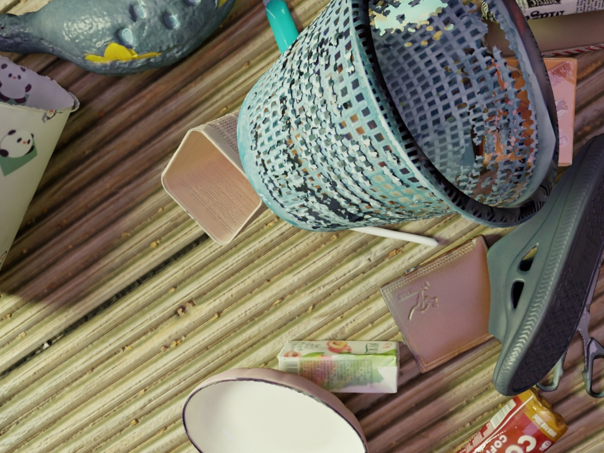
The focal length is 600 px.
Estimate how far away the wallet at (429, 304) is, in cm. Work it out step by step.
Opposite edges: (384, 300), (487, 247)
True size ≈ 12.0 cm
Size in the image = √((487 - 384)² + (300 - 247)²) = 116 px
Distance = focal length · true size / size in the image = 600 · 12.0 / 116 = 62.1 cm
